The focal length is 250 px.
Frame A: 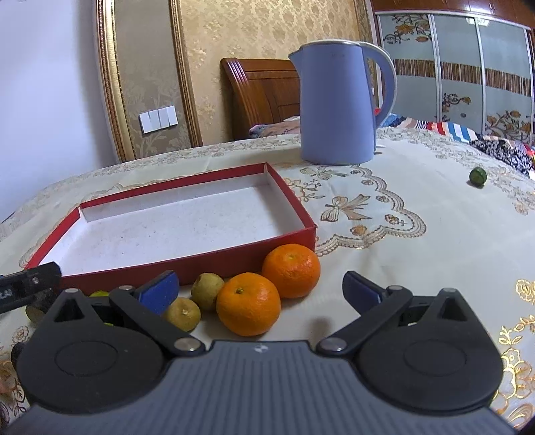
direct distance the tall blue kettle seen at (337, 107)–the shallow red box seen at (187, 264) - 0.356 m.
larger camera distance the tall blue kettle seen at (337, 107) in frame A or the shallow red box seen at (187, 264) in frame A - The tall blue kettle.
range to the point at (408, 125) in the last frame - 1.697 m.
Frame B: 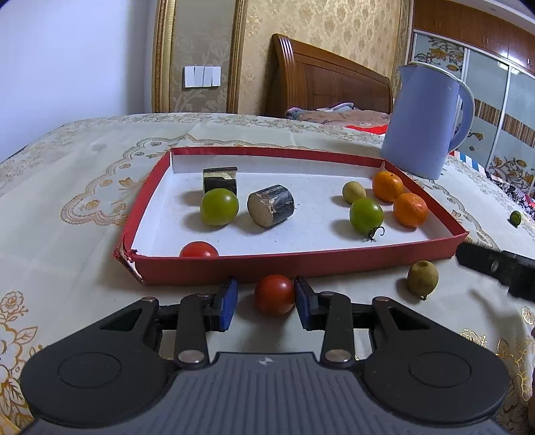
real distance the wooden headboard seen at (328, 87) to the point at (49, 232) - 1.584 m.
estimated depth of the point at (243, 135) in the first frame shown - 1.269 m.
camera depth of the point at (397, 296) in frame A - 0.077 m.
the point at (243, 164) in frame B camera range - 0.313 m.
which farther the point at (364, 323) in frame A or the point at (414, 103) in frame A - The point at (414, 103) in frame A.
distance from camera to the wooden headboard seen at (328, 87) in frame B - 1.369 m.
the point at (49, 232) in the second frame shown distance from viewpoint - 0.183 m.
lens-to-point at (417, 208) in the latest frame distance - 0.243 m.
